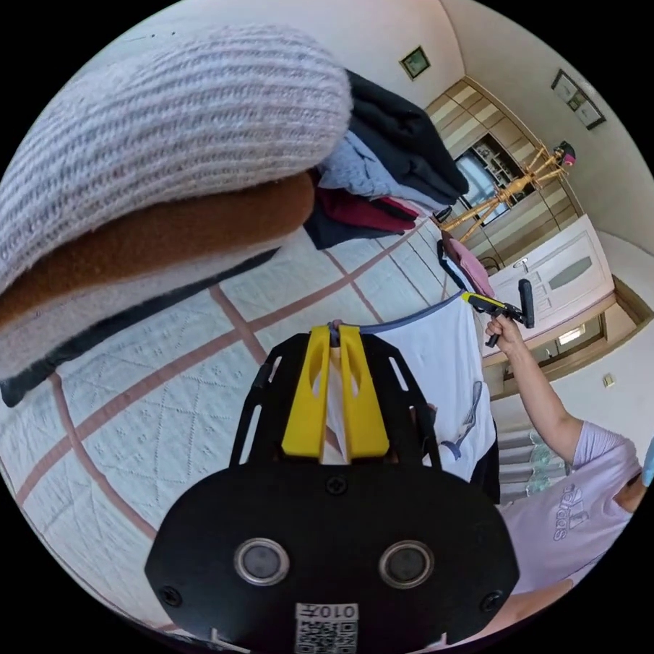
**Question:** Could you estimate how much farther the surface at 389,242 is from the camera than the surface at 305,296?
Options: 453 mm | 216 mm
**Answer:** 216 mm

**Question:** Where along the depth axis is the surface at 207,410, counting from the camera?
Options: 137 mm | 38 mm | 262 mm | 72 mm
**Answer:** 137 mm

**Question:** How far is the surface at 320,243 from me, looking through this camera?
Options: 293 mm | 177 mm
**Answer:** 293 mm

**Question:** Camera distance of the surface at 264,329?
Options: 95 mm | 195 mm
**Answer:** 195 mm

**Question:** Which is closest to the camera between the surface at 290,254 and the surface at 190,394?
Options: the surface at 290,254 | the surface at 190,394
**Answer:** the surface at 190,394

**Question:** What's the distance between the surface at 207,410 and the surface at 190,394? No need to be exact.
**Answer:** 19 mm

